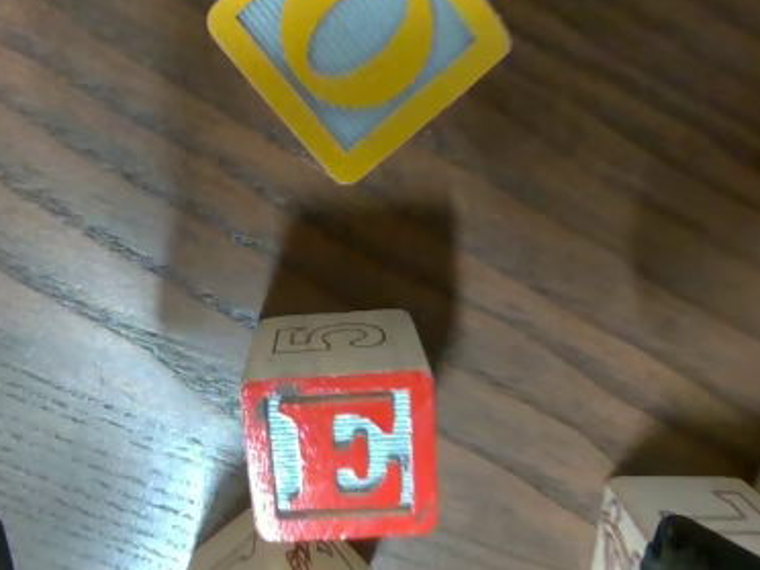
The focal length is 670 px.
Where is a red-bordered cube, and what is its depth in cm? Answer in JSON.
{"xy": [338, 395], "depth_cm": 10.2}
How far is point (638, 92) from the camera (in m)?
0.116
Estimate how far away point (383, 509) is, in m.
0.108
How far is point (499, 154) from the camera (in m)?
0.119
